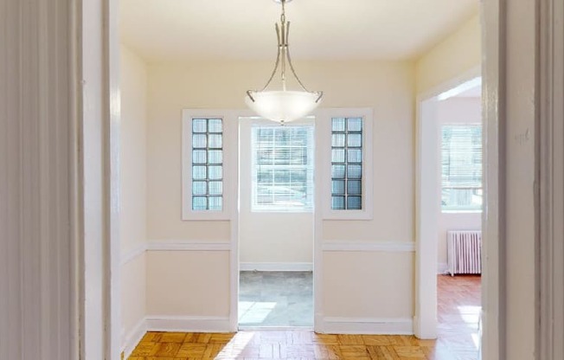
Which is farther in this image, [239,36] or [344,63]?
[344,63]

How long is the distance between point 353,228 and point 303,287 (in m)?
1.74

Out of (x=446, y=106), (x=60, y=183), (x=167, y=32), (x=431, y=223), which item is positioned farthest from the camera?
(x=446, y=106)

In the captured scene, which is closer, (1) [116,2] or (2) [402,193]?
(1) [116,2]

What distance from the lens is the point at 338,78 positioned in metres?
3.42

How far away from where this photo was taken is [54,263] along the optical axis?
53 cm

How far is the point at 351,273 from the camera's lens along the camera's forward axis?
3451mm

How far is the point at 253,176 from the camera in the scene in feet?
18.6

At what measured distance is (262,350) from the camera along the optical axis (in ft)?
10.1

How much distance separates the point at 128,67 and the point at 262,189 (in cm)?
311

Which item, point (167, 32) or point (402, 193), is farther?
point (402, 193)

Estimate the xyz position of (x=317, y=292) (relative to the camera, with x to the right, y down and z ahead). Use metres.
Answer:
(0.34, 1.07, 3.43)

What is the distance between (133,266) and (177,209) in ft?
2.10

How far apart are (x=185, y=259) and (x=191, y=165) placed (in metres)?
0.89

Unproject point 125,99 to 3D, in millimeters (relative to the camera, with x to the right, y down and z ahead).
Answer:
(-1250, -647, 2906)

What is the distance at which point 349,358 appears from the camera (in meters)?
2.96

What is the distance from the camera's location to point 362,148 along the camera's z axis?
136 inches

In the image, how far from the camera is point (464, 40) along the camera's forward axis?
254 centimetres

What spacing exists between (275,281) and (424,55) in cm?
345

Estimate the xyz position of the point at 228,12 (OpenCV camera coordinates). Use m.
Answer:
(-0.34, -1.06, 2.31)

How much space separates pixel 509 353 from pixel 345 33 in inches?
100

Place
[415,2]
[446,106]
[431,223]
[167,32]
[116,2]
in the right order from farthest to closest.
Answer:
[446,106]
[431,223]
[167,32]
[415,2]
[116,2]

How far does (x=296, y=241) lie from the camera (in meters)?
5.67
